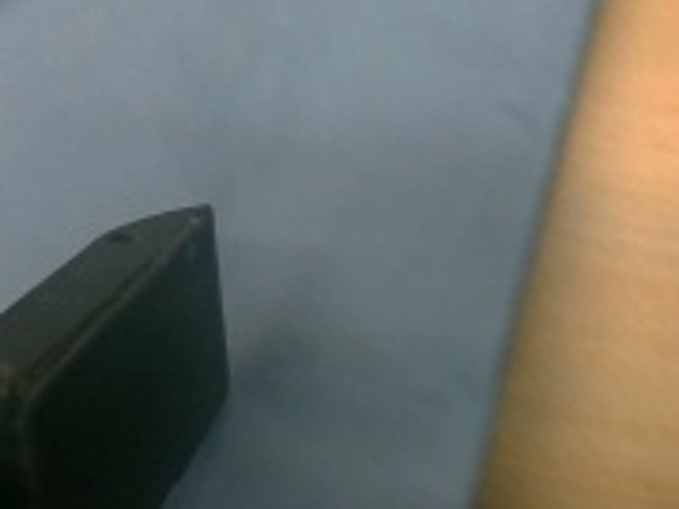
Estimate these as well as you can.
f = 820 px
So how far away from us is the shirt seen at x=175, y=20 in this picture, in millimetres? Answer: Roughly 139 mm from the viewpoint.
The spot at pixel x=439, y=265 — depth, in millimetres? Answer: That's 118 mm.
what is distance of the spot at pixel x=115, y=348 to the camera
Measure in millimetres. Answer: 73 mm or so.
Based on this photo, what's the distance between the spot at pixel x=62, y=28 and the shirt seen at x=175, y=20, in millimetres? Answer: Just about 18 mm.
